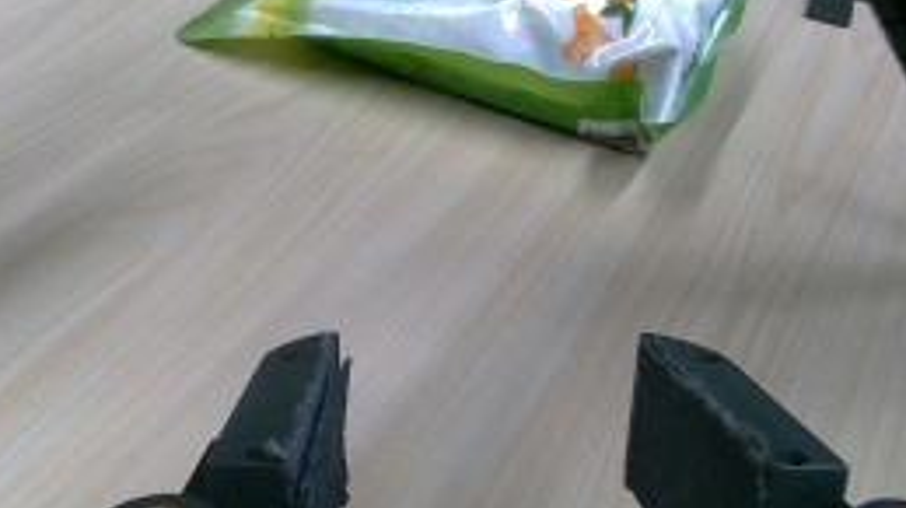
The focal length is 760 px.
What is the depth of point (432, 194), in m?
0.258
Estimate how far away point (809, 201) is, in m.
0.270
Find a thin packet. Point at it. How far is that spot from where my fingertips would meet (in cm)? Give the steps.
Where the fingertips would meet: at (488, 397), depth: about 11.4 cm
Thin packet: at (564, 29), depth: about 26.7 cm
Ahead = object depth - fingertip depth = 26.7 - 11.4 = 15.3 cm
Right of the fingertips: about 4.0 cm
Down from the fingertips: about -12.0 cm
Straight-line distance = sqrt(ahead^2 + right^2 + down^2) = sqrt(15.3^2 + 4.0^2 + (-12.0)^2) = 19.9 cm
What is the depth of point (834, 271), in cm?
24.6
